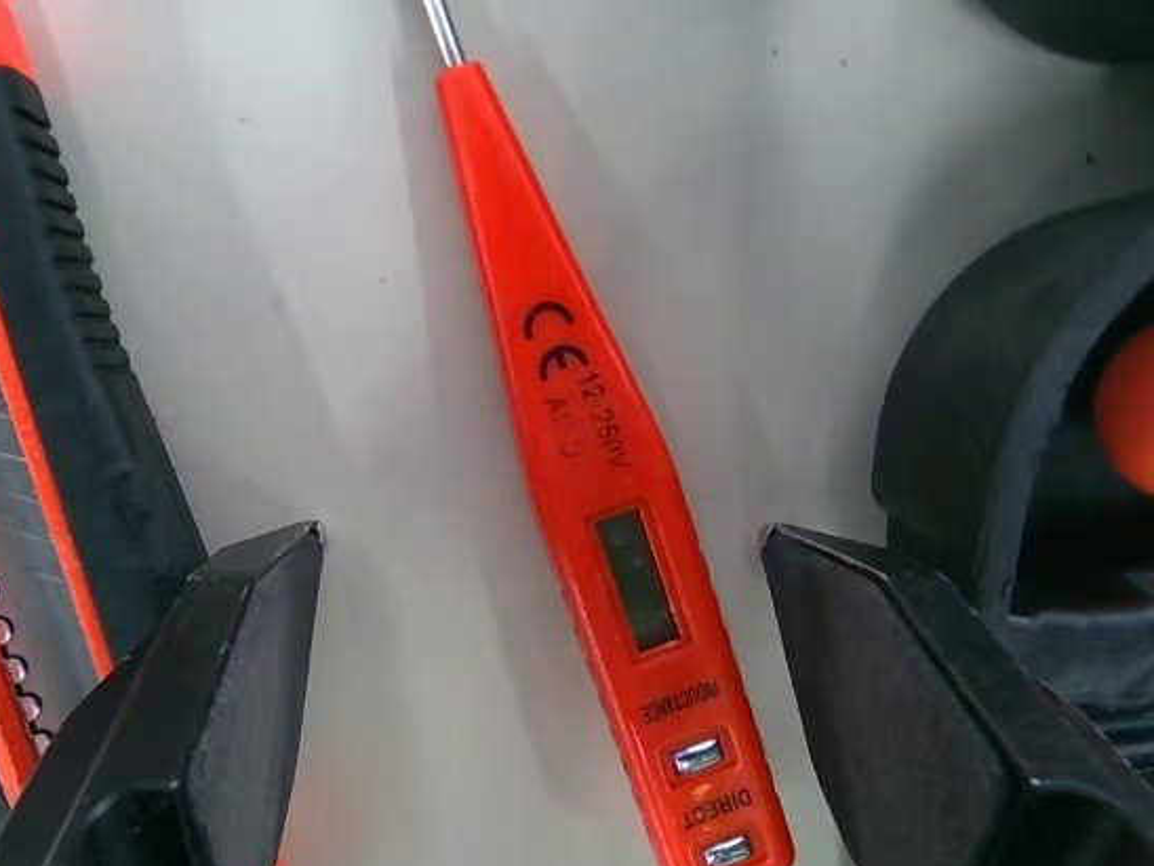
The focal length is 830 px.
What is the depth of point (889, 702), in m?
0.07
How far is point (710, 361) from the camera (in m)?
0.10
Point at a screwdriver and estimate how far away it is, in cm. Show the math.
Pixel: (613, 515)
Endpoints: (524, 466), (656, 422)
Span in the image = √((656 − 524)² + (466 − 422)²) = 139 px
Physical span ≈ 1.5 cm
Distance = focal length × physical span ÷ span in the image = 830 × 1.5 ÷ 139 = 9.0 cm
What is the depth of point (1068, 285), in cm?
7.8
